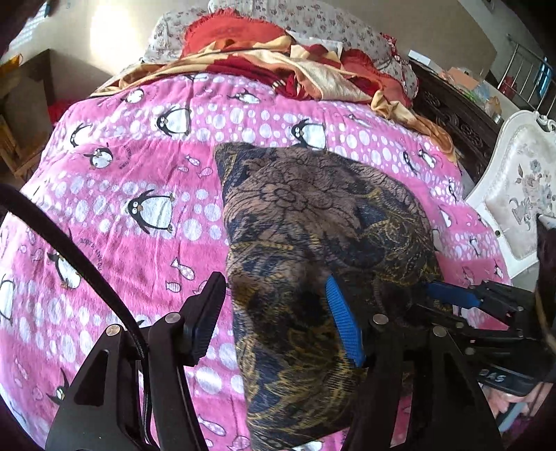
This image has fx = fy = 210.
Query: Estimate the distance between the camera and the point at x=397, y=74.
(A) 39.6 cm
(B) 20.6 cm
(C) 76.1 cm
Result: C
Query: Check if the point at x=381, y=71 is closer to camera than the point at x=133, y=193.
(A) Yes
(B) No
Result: B
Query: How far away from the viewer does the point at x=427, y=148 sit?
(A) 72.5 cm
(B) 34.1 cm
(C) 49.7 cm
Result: C
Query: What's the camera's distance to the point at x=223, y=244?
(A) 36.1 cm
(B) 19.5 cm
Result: B
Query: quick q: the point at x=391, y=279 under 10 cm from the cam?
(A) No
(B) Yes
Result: A
